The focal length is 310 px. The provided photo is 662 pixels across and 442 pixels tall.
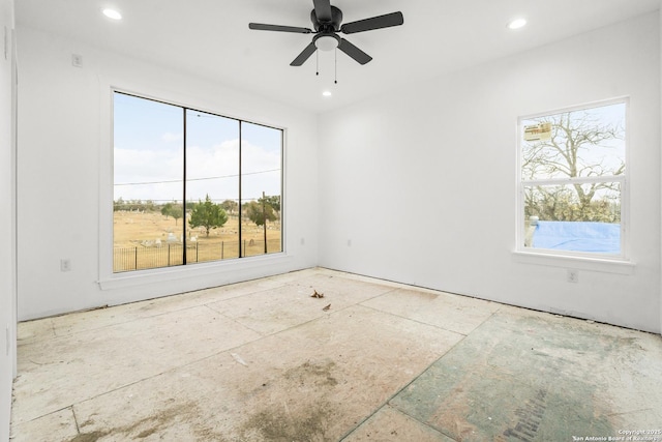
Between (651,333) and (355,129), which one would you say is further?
(355,129)

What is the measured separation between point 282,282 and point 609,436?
404 cm

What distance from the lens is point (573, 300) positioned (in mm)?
3402

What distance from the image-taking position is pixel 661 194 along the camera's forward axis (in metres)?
2.91

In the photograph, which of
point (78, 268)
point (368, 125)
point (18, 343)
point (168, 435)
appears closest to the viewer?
point (168, 435)

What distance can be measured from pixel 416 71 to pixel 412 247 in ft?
8.24

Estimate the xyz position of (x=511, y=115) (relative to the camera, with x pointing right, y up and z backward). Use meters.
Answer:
(2.21, 1.29, -3.80)

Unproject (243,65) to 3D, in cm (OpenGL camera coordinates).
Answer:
(-116, 205, -411)

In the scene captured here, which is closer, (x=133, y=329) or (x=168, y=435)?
(x=168, y=435)

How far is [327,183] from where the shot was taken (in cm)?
602

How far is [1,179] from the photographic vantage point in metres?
1.56

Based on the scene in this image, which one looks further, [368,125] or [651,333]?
[368,125]

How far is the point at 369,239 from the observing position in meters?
5.35

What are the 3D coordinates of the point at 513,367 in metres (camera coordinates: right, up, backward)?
(1.38, -1.11, -2.34)

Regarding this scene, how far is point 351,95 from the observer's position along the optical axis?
5180 millimetres

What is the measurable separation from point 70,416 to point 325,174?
493 centimetres

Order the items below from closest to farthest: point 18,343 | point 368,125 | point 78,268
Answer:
point 18,343
point 78,268
point 368,125

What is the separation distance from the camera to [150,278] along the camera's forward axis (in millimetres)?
4020

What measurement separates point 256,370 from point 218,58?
11.9ft

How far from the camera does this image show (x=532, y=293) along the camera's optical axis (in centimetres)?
367

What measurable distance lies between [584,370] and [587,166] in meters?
2.26

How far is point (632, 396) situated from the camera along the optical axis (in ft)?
6.46

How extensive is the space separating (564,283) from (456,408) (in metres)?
2.47
